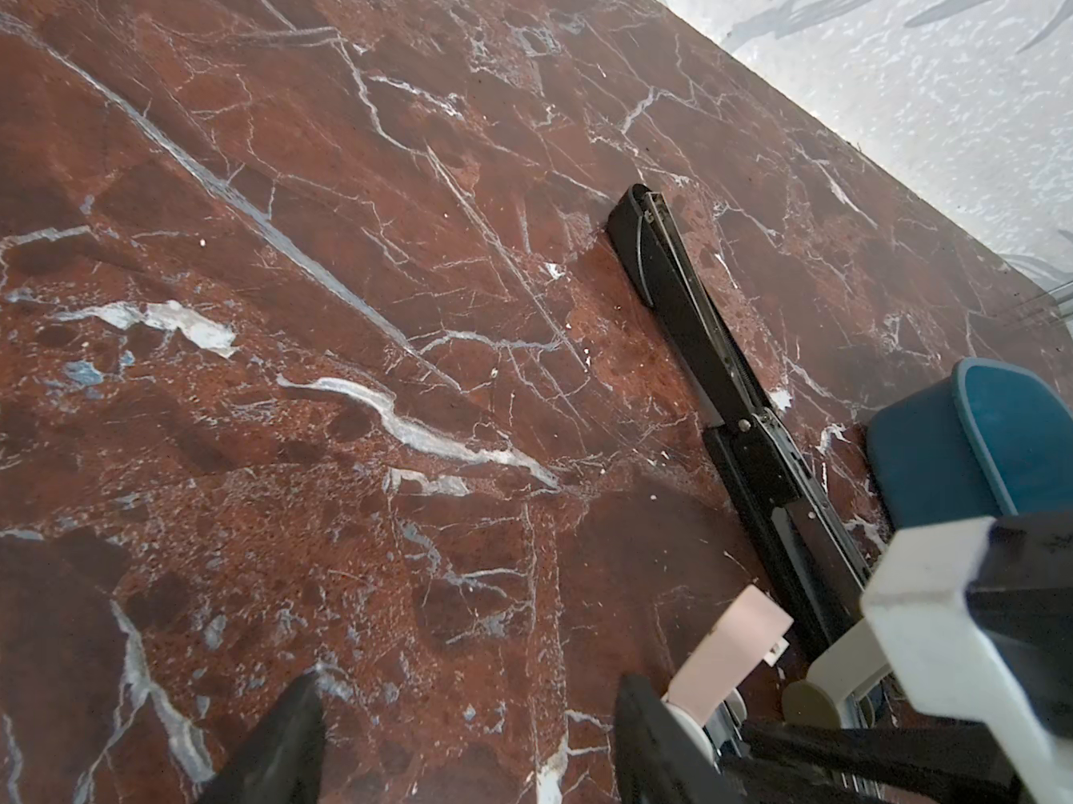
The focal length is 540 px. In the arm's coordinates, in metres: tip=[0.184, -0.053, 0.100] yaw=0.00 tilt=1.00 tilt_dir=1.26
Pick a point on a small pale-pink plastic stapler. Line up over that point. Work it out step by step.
Small pale-pink plastic stapler: pixel (731, 644)
Going straight down, the gripper lands at: (328, 699)
Gap right in the picture ≈ 0.116 m
Gap up in the picture ≈ 0.015 m
Picture right, in the arm's axes = (cos(yaw), sin(yaw)) = (cos(0.00), sin(0.00)) = (1.000, 0.000)
Picture up, in the arm's axes = (-sin(yaw), cos(yaw)) = (0.000, 1.000)
Move = gap right · picture right + gap up · picture up = 0.116 · (1.000, 0.000) + 0.015 · (0.000, 1.000) = (0.116, 0.015) m
Goal = tip + move = (0.184, -0.053) + (0.116, 0.015) = (0.300, -0.038) m
Length of the move = √(0.116² + 0.015²) = 0.117 m
Lined up before the move (within 0.02 m)? 0.117 ≥ 0.02, so no
